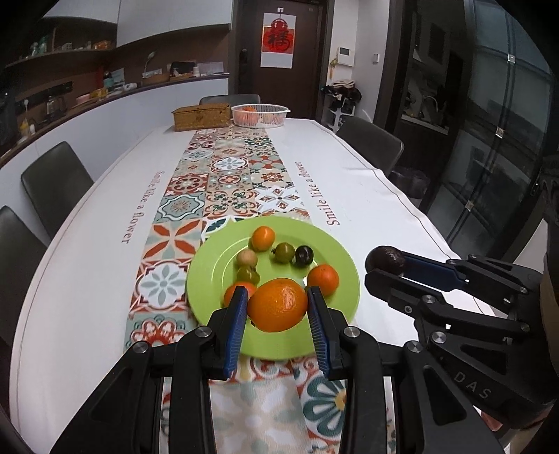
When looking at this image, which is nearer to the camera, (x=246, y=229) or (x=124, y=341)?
(x=124, y=341)

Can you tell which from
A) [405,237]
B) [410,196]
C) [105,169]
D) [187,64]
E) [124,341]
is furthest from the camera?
[410,196]

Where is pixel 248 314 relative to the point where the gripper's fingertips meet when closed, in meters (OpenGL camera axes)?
(-0.016, -0.009, 0.016)

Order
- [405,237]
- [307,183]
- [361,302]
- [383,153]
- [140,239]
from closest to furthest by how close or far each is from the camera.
[361,302] → [140,239] → [405,237] → [307,183] → [383,153]

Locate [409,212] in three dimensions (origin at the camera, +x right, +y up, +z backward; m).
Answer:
(0.314, 0.059, -0.436)

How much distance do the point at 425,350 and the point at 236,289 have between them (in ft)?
0.332

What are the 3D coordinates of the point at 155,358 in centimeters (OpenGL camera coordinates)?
(-4.8, -4.8, -6.5)

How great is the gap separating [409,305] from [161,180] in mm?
551

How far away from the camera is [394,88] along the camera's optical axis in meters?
1.303

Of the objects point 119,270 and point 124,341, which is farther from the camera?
point 119,270

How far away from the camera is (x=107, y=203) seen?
1.294ft

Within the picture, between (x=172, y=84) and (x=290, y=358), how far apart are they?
6.562 feet

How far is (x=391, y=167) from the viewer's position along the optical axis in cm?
55.8

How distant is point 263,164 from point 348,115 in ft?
5.784

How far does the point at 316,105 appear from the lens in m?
1.970

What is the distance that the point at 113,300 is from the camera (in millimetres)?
229

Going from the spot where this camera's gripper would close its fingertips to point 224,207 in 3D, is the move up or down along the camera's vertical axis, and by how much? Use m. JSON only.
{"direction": "up", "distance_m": 0.090}

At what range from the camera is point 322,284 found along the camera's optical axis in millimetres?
243

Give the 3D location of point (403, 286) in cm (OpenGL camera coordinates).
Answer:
(7.2, -2.8, -10.4)

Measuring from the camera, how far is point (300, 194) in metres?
0.444

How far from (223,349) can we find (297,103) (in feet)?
8.176

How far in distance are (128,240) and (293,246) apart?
11.41 inches

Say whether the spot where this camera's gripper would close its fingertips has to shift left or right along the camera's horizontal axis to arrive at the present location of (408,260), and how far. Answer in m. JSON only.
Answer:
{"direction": "right", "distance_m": 0.089}

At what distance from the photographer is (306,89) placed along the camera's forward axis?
6.313 ft

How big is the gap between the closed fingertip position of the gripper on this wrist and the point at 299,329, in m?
0.116

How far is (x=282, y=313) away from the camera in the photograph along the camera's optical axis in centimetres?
10.8

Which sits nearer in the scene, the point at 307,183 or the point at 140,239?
the point at 140,239
